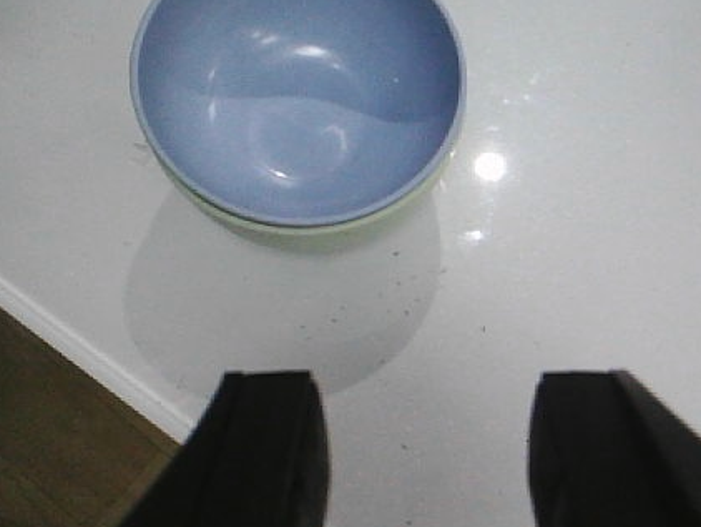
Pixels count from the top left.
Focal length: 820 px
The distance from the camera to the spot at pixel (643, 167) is 39 cm.
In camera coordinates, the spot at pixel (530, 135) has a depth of 40 cm.
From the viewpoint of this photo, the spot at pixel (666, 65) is 42 cm away.
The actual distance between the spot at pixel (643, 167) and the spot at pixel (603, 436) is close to 32 cm.
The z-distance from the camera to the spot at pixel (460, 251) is 37 cm.
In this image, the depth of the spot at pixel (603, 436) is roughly 10 cm.
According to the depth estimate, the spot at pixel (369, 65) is 38 cm from the camera.
